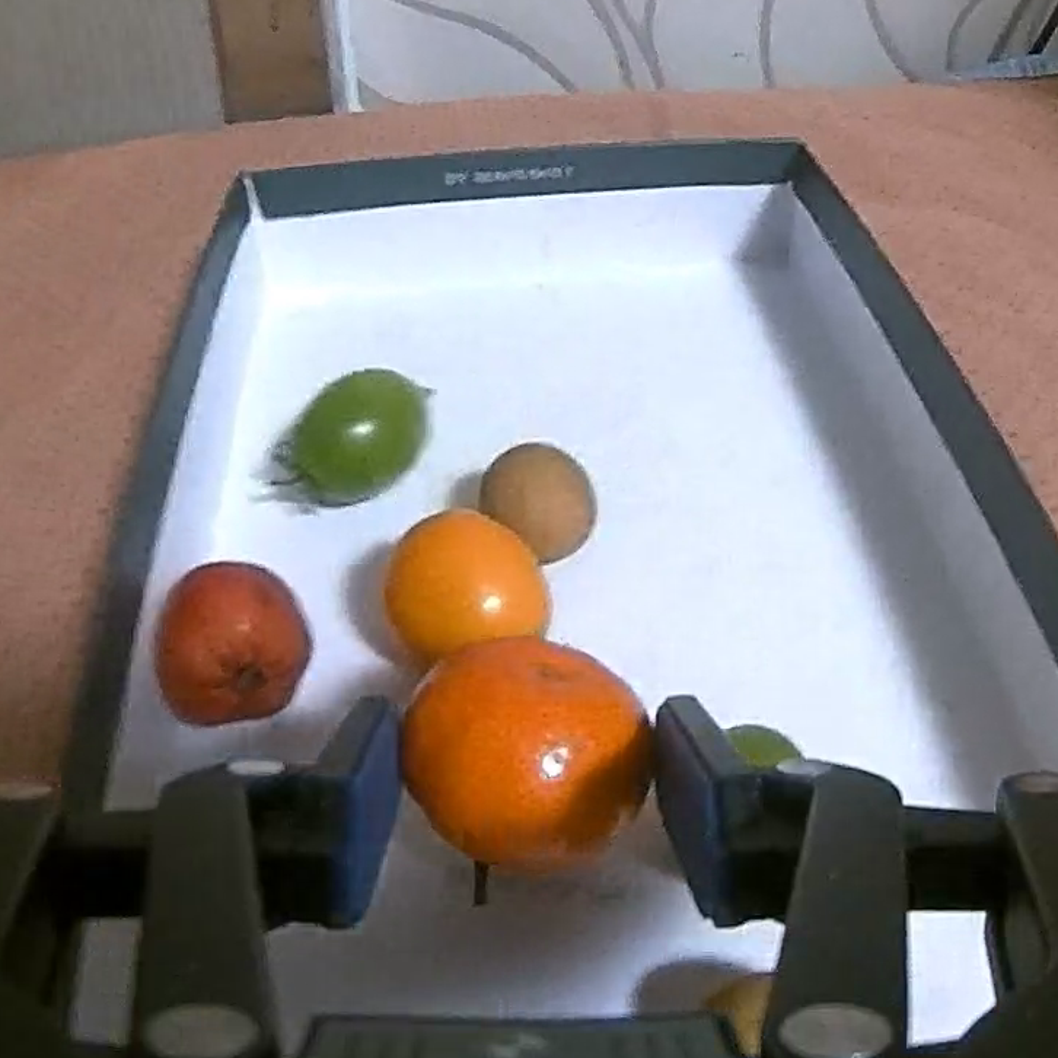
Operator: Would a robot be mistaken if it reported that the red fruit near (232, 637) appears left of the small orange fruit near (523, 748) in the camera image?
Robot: No.
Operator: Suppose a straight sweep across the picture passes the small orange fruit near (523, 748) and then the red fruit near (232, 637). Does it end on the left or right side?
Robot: Left.
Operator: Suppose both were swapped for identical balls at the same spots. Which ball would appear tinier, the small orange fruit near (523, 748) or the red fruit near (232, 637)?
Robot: The red fruit.
